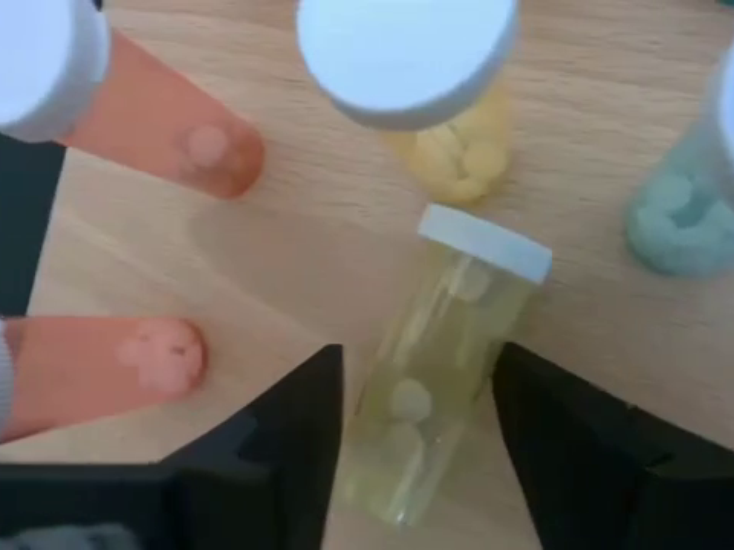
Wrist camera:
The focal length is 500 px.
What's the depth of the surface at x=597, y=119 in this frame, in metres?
About 0.105 metres

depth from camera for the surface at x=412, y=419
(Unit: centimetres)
About 9.6 centimetres

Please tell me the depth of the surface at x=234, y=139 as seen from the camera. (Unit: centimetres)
About 11.7 centimetres

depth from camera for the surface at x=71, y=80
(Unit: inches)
About 2.9 inches

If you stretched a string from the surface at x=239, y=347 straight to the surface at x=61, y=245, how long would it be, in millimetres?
About 69 millimetres

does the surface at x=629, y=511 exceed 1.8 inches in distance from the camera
Yes

